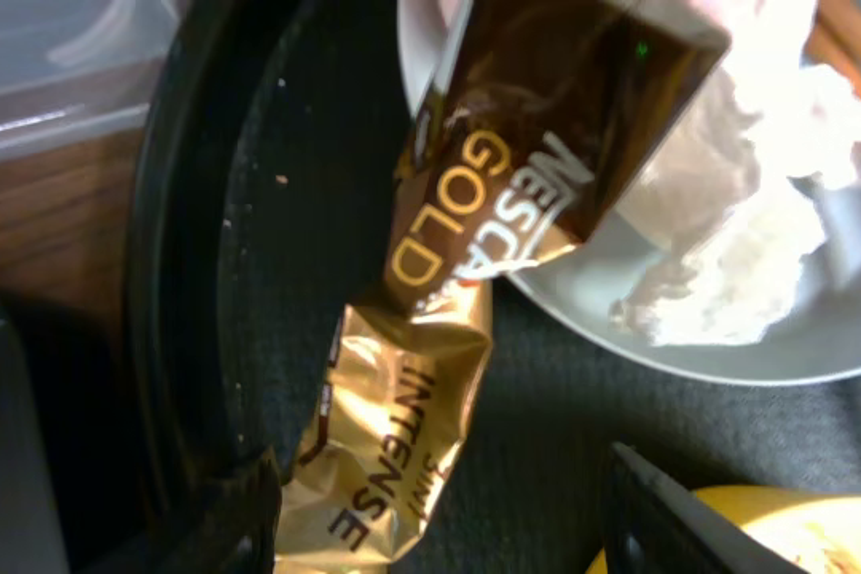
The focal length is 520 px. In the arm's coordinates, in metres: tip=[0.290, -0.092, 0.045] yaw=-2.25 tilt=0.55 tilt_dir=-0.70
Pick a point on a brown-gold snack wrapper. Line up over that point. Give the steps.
Brown-gold snack wrapper: at (566, 80)
Spot straight below the gripper: (437, 454)
Gap right in the picture ≈ 0.016 m
Gap up in the picture ≈ 0.060 m
Picture right, in the arm's axes = (cos(yaw), sin(yaw)) = (cos(-2.25), sin(-2.25)) = (-0.628, -0.778)
Picture up, in the arm's axes = (-sin(yaw), cos(yaw)) = (0.778, -0.628)
Move = gap right × picture right + gap up × picture up = 0.016 × (-0.628, -0.778) + 0.060 × (0.778, -0.628) = (0.037, -0.050) m
Target = tip + move = (0.290, -0.092) + (0.037, -0.050) = (0.327, -0.142) m
Distance to move = √(0.037² + (-0.050)²) = 0.062 m
Lined up before the move (within 0.02 m)? 0.062 ≥ 0.02, so no
